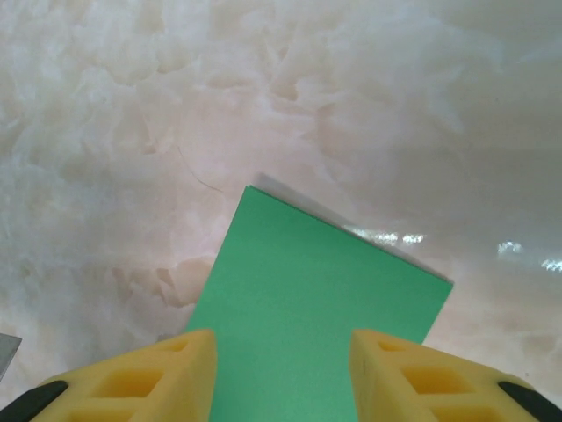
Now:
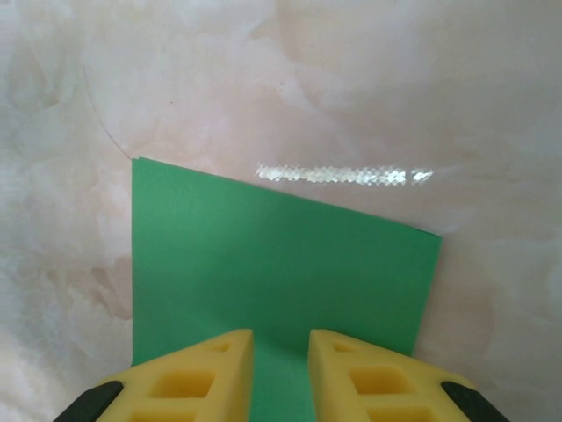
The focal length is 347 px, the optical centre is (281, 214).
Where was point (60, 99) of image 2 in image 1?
[157, 151]
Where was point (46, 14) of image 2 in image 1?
[160, 98]
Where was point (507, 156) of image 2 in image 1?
[429, 218]
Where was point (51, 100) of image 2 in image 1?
[149, 150]
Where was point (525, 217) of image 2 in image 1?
[436, 250]
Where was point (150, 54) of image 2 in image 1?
[233, 136]
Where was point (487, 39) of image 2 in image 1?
[421, 162]
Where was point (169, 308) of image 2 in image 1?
[217, 298]
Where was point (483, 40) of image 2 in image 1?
[420, 162]
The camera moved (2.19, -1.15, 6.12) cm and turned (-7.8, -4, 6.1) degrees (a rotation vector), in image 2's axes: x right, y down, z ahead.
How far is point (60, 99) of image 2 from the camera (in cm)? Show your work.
In image 1: (157, 151)
Lens distortion: small
Corrected for the turn = (157, 151) rotated by (7.8, 4, -6.1) degrees = (172, 115)
Parallax in x = 172 - 60 = 112 px
Pixels from centre = 172 - 281 = -109 px
Depth = (focal length * move right - pixels from centre * move ahead) / parallax = (347 * 2.19 - (-109) * 6.12) / 112 = (759.93 - (-667.08)) / 112 = 1427.01 / 112 = 12.7 cm
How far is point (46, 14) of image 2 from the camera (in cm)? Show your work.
In image 1: (160, 98)
Lens distortion: small
Corrected for the turn = (160, 98) rotated by (7.8, 4, -6.1) degrees = (166, 59)
Parallax in x = 166 - 46 = 120 px
Pixels from centre = 166 - 281 = -115 px
Depth = (focal length * move right - pixels from centre * move ahead) / parallax = (347 * 2.19 - (-115) * 6.12) / 120 = (759.93 - (-703.8)) / 120 = 1463.73 / 120 = 12.2 cm
